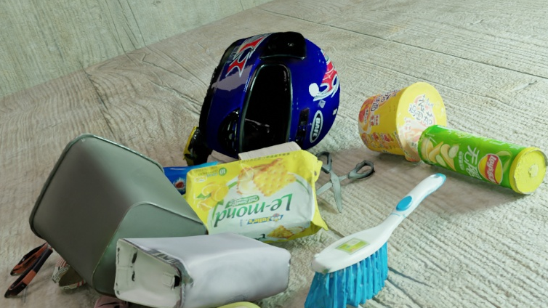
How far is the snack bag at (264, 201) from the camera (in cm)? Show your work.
Edges: (183, 195), (320, 172)
True size ≈ 23.0 cm
Size in pixels = sqrt((320 - 183)^2 + (195 - 172)^2) = 139 px
Focal length ≈ 670 px
Distance = focal length * true size / size in pixels = 670 * 23.0 / 139 = 110.9 cm
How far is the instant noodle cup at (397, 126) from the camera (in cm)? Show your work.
Edges: (358, 123), (447, 123)
True size ≈ 16.3 cm
Size in pixels = 447 - 358 = 89 px
Distance = focal length * true size / size in pixels = 670 * 16.3 / 89 = 122.7 cm
